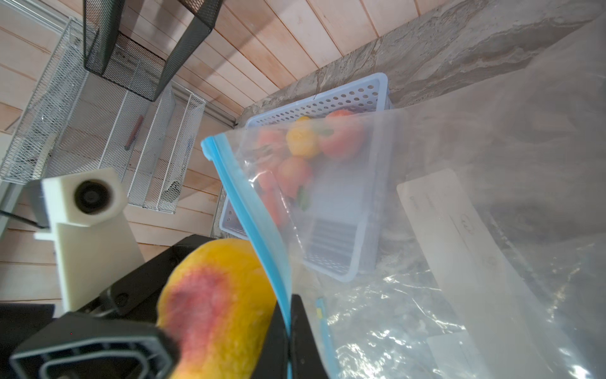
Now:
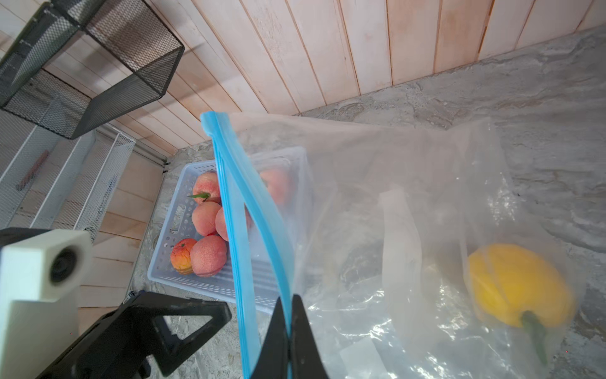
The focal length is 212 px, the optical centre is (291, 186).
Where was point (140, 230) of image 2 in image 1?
[217, 187]
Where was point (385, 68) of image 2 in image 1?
out of view
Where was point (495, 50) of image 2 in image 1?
out of view
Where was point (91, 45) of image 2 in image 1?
[157, 1]
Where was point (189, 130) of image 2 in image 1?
[253, 84]
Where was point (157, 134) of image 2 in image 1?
[225, 94]
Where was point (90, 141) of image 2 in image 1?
[171, 105]
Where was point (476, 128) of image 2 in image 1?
out of view
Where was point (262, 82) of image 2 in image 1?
[327, 1]
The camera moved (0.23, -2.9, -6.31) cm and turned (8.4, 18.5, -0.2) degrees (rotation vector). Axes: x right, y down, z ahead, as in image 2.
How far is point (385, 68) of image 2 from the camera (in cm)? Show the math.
Match in image 1: out of view, so can't triangulate
Depth by eye ≈ 41.6 cm
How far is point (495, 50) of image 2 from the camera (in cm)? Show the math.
Match in image 1: out of view, so can't triangulate
Depth by eye ≈ 36.1 cm
